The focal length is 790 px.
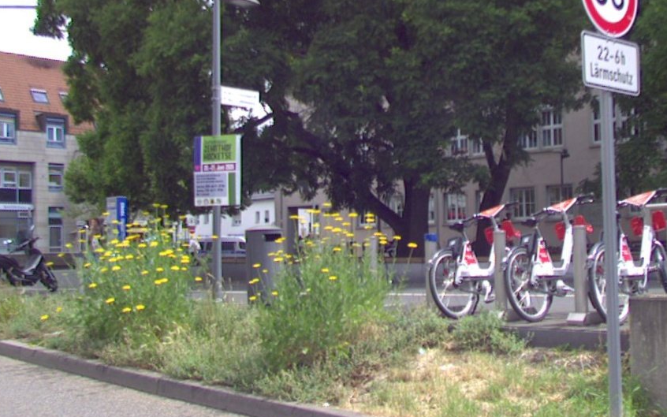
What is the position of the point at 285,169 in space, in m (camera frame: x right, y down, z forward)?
(-1.17, -0.92, 19.27)

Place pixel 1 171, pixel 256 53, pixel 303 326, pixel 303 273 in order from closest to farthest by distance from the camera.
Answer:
pixel 303 326, pixel 303 273, pixel 256 53, pixel 1 171

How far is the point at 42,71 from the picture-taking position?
6826 centimetres

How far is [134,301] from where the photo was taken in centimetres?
812

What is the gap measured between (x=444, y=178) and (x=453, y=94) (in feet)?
5.72

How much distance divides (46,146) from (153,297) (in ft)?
191

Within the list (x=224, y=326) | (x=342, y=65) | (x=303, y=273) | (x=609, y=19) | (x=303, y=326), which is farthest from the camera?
(x=342, y=65)

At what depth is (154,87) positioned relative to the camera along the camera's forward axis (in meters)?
18.5

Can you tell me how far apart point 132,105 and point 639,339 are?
56.4ft

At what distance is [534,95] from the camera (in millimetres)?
15644

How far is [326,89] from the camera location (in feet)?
54.0

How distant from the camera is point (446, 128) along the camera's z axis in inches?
633

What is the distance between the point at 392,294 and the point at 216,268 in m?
3.31

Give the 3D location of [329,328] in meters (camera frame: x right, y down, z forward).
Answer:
(-0.03, 0.99, 6.65)

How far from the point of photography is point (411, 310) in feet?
23.5

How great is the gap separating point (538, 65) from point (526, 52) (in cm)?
72

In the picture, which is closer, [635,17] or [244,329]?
[635,17]

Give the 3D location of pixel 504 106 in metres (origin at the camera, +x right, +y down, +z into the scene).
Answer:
(3.53, -2.02, 15.97)

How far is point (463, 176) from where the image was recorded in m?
16.5

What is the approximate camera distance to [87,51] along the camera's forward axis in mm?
21946

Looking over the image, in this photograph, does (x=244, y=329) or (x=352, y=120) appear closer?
(x=244, y=329)

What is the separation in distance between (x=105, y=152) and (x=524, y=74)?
13274 mm
